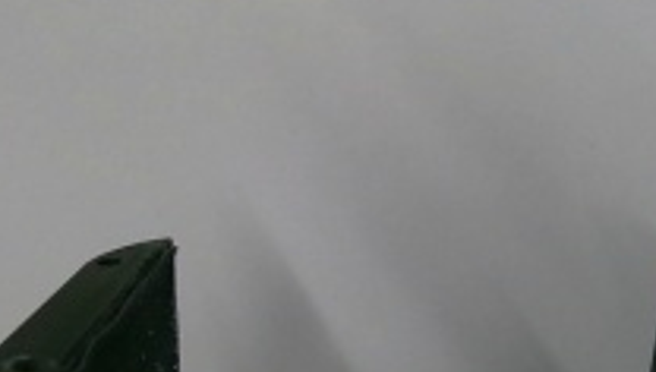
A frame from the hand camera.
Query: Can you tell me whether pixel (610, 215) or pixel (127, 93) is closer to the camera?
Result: pixel (610, 215)
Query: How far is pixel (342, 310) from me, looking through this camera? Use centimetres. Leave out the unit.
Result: 12.8
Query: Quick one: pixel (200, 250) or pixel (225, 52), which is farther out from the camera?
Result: pixel (225, 52)
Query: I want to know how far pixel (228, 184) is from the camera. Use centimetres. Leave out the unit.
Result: 14.5
